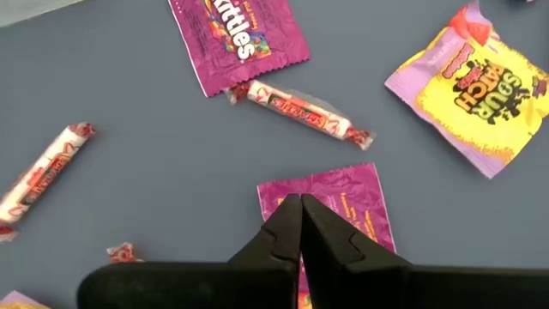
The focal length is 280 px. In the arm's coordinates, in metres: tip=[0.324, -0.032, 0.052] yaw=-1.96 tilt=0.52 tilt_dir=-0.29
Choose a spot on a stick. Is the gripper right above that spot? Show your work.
Stick: pixel (296, 102)
Where the gripper would land: (299, 202)
Error right in the image ≈ -0.002 m
Error up in the image ≈ 0.058 m
Image right, in the arm's axes = (cos(yaw), sin(yaw)) = (cos(-1.96), sin(-1.96)) = (-0.379, -0.925)
Image up, in the arm's axes = (-sin(yaw), cos(yaw)) = (0.925, -0.379)
Move = error right × image right + error up × image up = -0.002 × (-0.379, -0.925) + 0.058 × (0.925, -0.379) = (0.054, -0.020) m
Target = tip + move = (0.324, -0.032) + (0.054, -0.020) = (0.378, -0.052) m
Length of the move = √(0.054² + (-0.020)²) = 0.058 m
Lined up (within 0.02 m)? 0.058 ≥ 0.02, so no
